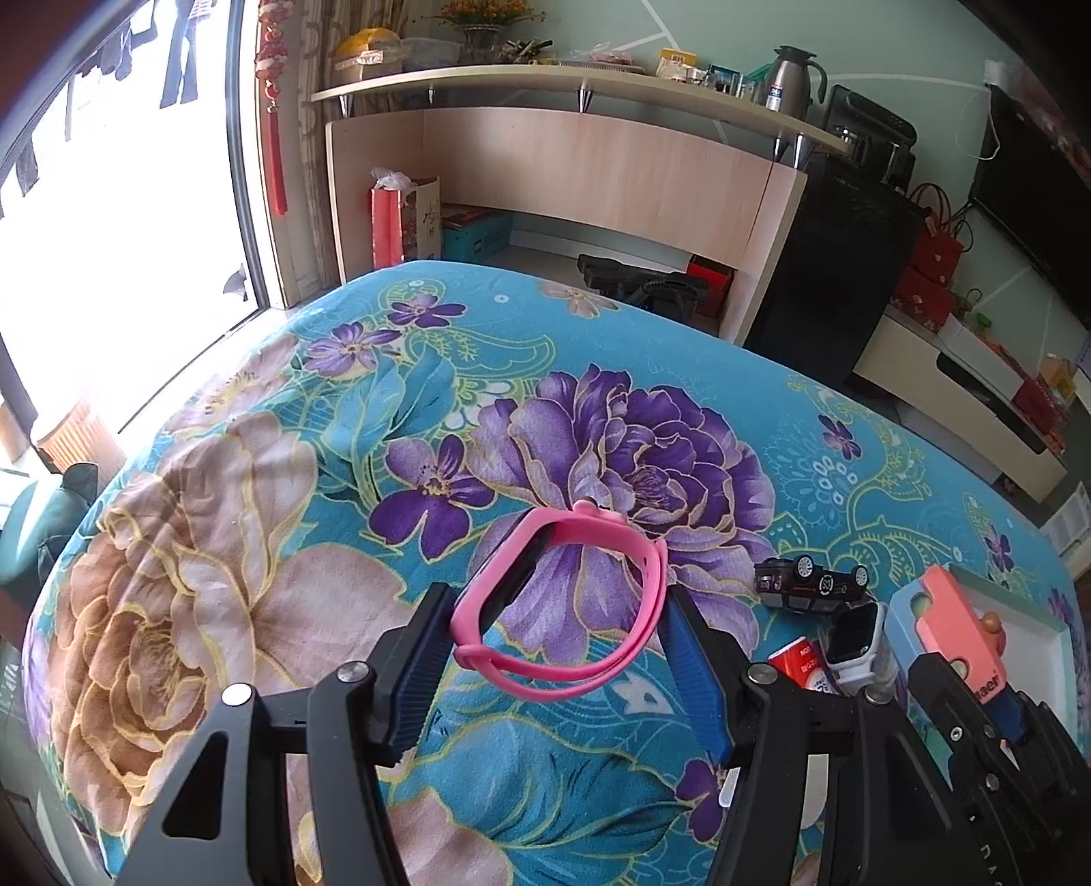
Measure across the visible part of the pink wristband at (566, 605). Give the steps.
Real size ≈ 4.8 cm
Opposite edges: (488, 559), (641, 649)
Apparent size = sqrt((641 - 488)^2 + (649 - 559)^2) = 178 px
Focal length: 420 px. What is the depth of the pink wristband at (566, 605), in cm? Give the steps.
Depth = focal length * real size / apparent size = 420 * 4.8 / 178 = 11.3 cm
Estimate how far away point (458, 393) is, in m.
0.264
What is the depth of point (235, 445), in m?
0.199
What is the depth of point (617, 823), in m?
0.124
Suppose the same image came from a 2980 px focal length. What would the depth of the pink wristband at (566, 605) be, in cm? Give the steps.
Depth = focal length * real size / apparent size = 2980 * 4.8 / 178 = 80.4 cm
